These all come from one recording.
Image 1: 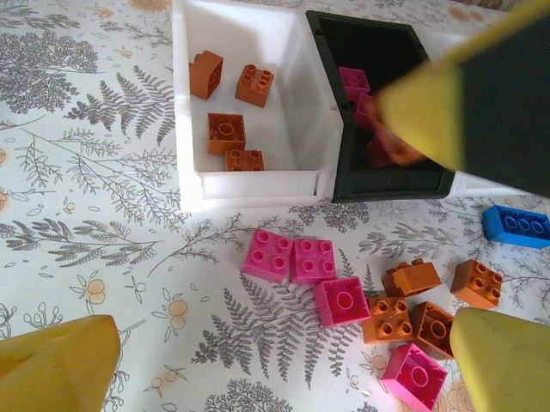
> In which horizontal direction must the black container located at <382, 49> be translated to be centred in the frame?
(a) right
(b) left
(b) left
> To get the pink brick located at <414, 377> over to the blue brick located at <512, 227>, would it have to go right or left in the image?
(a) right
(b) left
(a) right
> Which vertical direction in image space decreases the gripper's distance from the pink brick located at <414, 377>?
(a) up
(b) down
(b) down
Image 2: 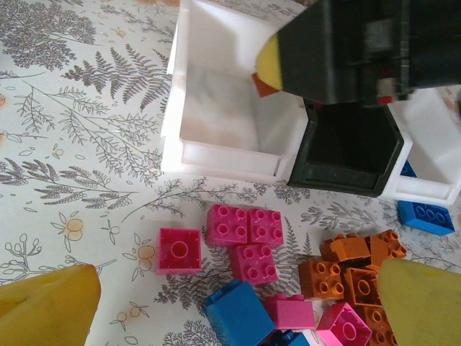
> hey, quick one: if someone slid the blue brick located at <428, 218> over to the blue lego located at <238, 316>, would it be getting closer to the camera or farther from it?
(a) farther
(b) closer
(b) closer
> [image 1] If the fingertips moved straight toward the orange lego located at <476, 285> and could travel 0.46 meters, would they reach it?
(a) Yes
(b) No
(a) Yes
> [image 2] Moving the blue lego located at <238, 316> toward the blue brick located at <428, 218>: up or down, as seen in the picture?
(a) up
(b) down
(a) up
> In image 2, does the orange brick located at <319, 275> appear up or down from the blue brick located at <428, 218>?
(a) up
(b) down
(b) down
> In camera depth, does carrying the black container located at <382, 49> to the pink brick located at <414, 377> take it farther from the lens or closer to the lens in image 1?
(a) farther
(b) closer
(b) closer
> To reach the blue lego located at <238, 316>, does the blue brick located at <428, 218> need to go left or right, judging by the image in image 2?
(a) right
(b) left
(b) left
